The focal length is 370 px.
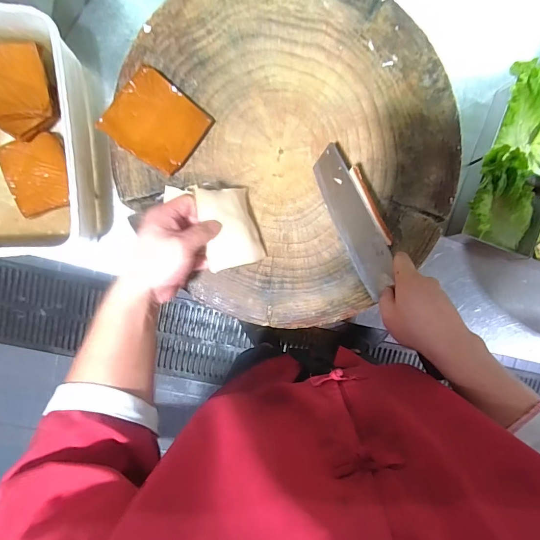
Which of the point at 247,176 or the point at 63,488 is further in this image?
the point at 247,176

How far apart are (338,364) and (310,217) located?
209 millimetres

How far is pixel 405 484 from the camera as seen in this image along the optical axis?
0.774 ft

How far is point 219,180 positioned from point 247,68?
0.483 feet

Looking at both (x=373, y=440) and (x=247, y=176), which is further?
(x=247, y=176)

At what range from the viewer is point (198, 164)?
1.748 feet

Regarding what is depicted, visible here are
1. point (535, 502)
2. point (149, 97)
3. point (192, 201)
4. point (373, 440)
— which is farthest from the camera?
point (149, 97)

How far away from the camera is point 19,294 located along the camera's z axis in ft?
4.84

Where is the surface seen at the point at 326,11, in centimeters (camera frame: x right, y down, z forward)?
(8.1, -32.7, 51.8)

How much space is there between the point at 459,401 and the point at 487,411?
0.05m

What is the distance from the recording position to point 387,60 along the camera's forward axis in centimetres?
51.7

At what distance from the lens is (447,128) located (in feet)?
1.68

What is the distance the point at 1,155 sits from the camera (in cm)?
59.5

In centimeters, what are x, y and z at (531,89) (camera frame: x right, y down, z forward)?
(39.8, -26.7, 54.9)

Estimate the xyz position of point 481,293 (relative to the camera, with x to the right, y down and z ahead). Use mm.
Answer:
(378, 43, 610)

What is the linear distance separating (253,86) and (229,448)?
45.4 cm

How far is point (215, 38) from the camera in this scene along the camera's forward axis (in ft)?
1.72

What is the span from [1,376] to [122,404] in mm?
1709

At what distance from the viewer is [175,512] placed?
0.25m

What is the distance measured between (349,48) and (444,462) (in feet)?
1.69

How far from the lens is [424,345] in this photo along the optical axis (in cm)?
36.9

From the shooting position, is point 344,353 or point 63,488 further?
point 344,353

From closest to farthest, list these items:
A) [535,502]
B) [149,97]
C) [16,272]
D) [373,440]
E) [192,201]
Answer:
[535,502], [373,440], [192,201], [149,97], [16,272]
